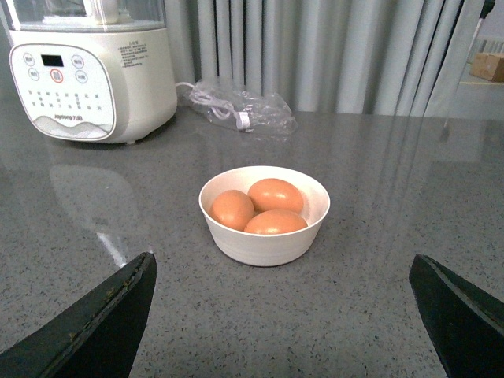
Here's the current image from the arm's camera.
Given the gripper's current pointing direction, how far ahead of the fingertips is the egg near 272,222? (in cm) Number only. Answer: 13.5
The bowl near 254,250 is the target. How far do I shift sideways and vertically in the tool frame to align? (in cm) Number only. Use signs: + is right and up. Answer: (-0.7, -9.7)
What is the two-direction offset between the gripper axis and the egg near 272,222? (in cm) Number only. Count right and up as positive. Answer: (0.8, -8.0)
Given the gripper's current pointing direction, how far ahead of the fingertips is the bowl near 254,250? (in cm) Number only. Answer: 12.0
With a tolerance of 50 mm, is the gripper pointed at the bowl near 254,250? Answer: nope
